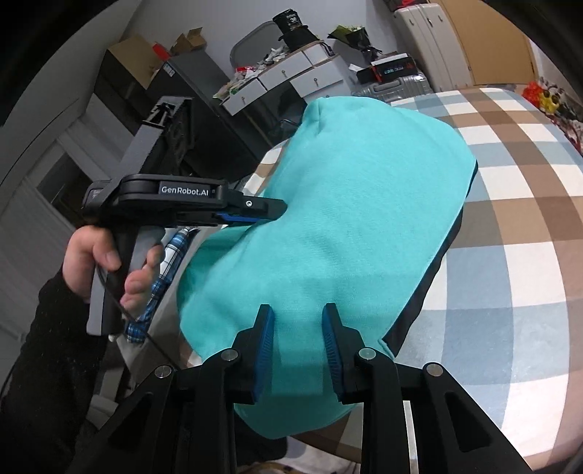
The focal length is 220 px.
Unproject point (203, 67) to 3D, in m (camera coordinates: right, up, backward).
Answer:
(-0.822, 1.580, -1.330)

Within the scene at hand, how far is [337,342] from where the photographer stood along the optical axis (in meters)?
0.086

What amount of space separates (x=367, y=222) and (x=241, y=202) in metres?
0.077

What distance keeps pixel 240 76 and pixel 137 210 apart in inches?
69.28

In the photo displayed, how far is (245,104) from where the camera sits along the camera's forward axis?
1374 mm

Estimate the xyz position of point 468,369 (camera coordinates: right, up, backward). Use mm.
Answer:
(126, -89, -114)

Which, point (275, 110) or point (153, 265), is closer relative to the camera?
point (153, 265)

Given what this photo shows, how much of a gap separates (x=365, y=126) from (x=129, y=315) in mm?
235

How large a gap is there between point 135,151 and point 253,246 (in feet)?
0.361

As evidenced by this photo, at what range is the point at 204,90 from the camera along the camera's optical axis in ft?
4.513

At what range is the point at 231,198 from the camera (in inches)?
5.04

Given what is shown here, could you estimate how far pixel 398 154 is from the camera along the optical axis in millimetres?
138

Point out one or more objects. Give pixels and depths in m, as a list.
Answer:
- blue checked cloth [175, 255]: 0.373 m

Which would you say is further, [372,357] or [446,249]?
[446,249]

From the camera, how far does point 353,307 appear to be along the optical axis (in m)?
0.115

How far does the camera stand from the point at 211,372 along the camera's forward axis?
0.210ft

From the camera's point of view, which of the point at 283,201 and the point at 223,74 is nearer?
the point at 283,201

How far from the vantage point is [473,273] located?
153 mm
